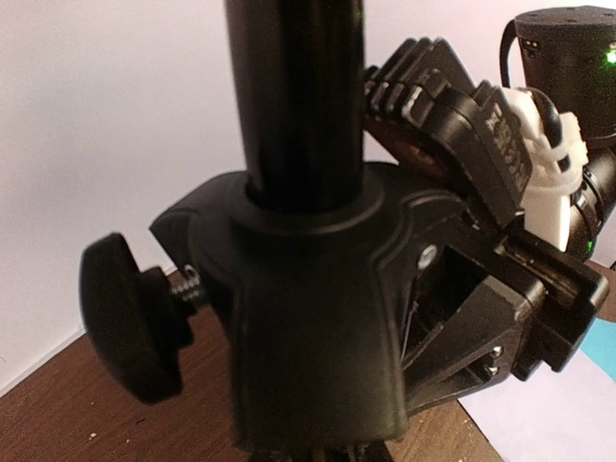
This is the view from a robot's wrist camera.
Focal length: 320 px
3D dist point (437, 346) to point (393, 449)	0.264 m
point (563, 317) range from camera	0.095 m
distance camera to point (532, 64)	0.110 m
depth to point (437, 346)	0.104 m
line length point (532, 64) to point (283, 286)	0.146 m
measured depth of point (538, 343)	0.111 m
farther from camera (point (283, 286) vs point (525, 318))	point (525, 318)
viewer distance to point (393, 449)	0.289 m
